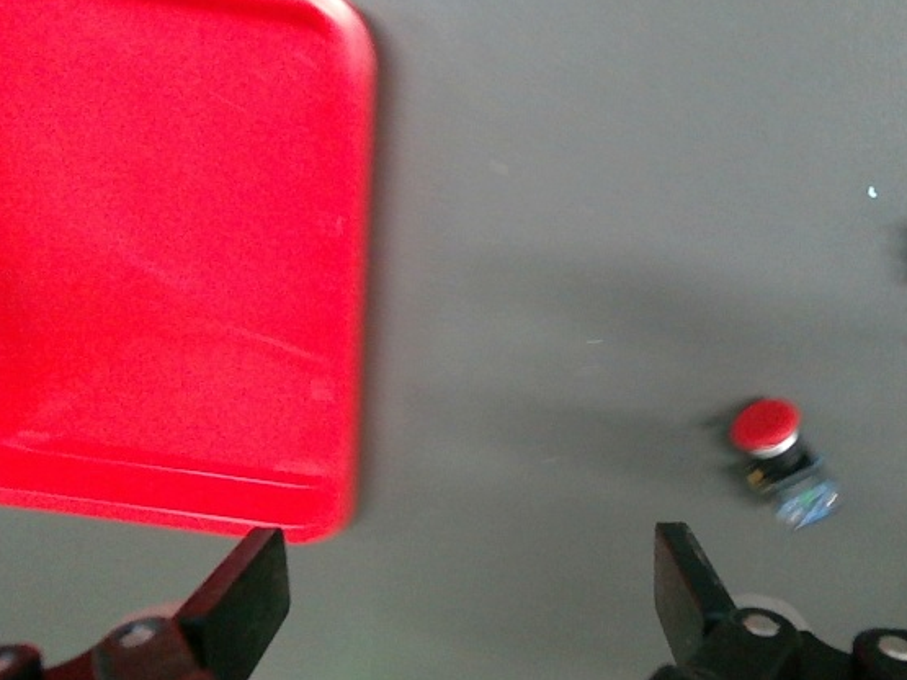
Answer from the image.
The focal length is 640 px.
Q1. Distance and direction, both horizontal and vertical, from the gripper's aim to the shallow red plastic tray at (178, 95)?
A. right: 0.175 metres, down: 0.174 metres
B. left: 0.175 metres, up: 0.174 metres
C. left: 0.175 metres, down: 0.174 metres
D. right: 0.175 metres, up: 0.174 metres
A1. B

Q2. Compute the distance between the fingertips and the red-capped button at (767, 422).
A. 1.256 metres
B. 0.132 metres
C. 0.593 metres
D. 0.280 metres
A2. D

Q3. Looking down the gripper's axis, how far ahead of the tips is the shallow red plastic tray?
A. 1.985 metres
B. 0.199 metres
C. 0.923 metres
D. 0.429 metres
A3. B

